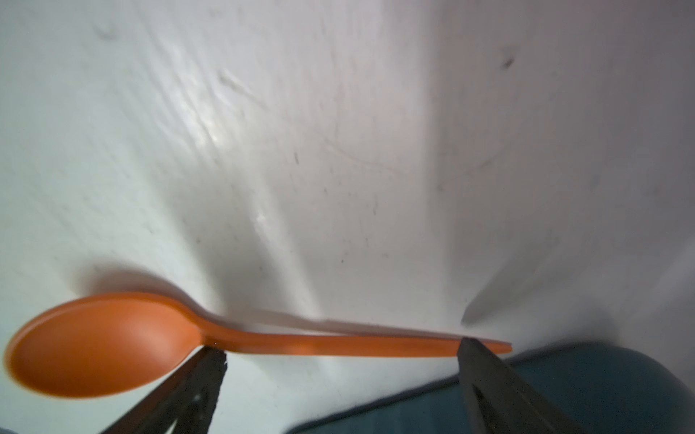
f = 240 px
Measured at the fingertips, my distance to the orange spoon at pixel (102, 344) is 3.3 inches.
